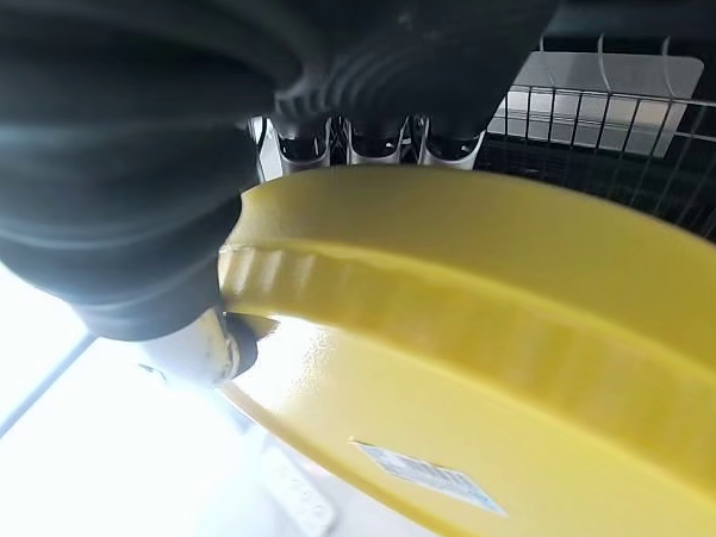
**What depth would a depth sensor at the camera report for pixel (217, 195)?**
68 mm

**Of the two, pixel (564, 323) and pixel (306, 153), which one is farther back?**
pixel (306, 153)

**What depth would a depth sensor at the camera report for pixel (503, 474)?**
184 mm

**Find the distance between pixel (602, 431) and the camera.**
68 mm

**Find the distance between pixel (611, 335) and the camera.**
69 mm

